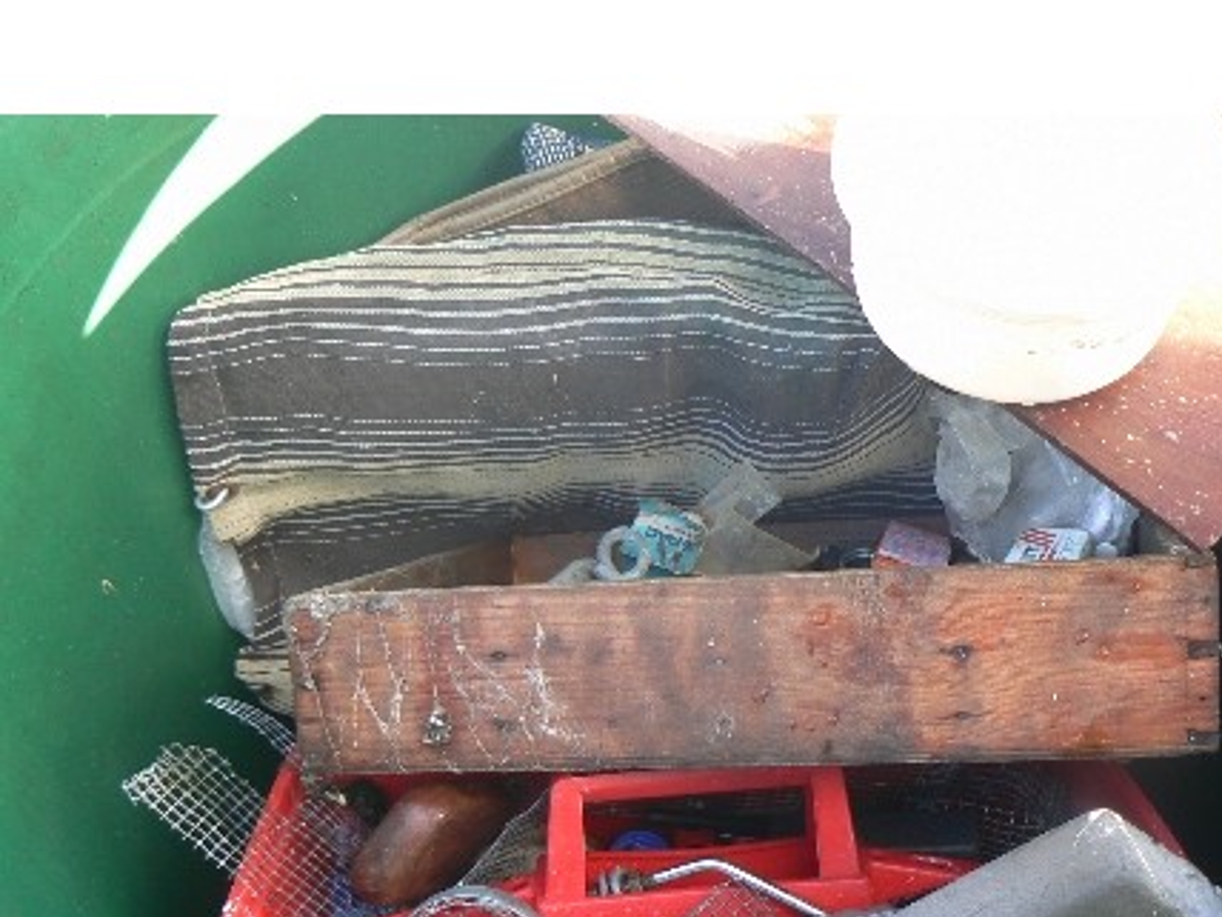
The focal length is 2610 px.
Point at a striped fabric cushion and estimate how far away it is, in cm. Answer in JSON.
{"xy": [529, 395], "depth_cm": 114.0}
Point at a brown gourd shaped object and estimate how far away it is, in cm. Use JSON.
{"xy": [429, 841], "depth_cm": 109.7}
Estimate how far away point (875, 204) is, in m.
0.97
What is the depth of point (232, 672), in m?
1.20
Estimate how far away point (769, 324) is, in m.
1.12
